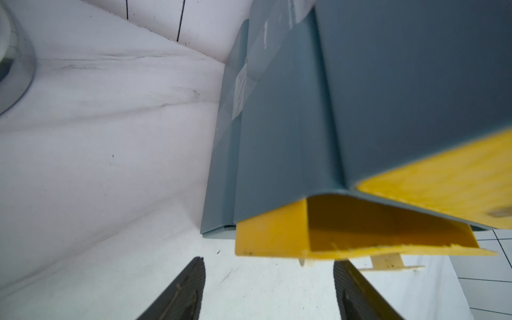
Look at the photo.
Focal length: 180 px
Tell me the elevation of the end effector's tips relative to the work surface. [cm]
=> Approximately 8.6 centimetres
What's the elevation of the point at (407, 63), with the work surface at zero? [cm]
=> Approximately 17.0 centimetres
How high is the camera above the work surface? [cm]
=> Approximately 17.7 centimetres
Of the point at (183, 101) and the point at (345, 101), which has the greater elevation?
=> The point at (345, 101)
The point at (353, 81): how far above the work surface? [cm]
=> Approximately 15.6 centimetres
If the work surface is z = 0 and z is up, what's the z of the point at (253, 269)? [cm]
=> Approximately 0.0 centimetres
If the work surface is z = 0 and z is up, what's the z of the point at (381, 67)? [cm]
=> Approximately 16.4 centimetres
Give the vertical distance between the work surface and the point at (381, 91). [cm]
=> Approximately 16.2 centimetres
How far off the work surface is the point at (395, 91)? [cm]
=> Approximately 16.5 centimetres
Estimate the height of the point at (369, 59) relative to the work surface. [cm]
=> Approximately 16.2 centimetres
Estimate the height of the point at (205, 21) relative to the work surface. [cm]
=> Approximately 3.4 centimetres
